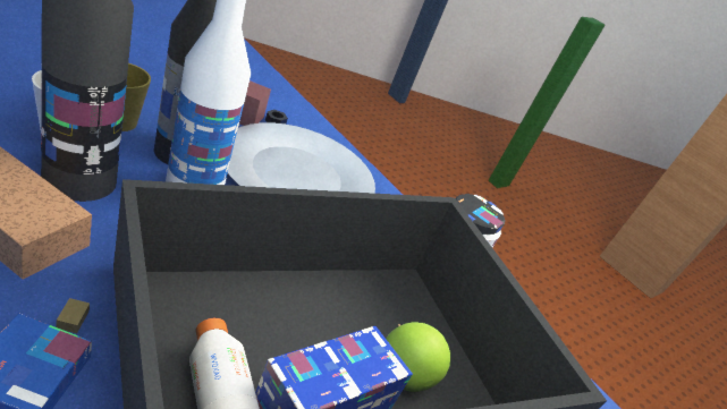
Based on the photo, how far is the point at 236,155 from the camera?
0.853 m

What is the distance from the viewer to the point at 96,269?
1.986 feet

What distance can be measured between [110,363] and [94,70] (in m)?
0.300

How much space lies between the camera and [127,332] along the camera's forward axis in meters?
0.479

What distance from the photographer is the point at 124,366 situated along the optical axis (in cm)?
49.5

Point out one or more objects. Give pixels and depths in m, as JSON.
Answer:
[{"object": "box", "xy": [23, 372], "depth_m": 0.459}, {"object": "bottle", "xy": [213, 88], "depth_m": 0.644}, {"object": "block", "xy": [73, 315], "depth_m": 0.534}, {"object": "plate", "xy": [295, 160], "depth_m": 0.913}]

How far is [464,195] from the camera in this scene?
2.558 ft

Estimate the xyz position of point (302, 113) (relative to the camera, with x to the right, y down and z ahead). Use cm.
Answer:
(-11.3, -16.6, 105.8)

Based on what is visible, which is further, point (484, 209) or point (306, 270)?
point (484, 209)

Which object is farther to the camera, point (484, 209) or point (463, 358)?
point (484, 209)

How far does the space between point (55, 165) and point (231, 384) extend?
357mm

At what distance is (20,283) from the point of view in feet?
1.827

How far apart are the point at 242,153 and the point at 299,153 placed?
10.6 centimetres

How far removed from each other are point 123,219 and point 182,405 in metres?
0.183

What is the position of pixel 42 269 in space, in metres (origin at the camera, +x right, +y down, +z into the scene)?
(-0.334, 0.067, 0.579)

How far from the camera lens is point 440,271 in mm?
743

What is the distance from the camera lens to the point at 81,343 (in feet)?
1.638
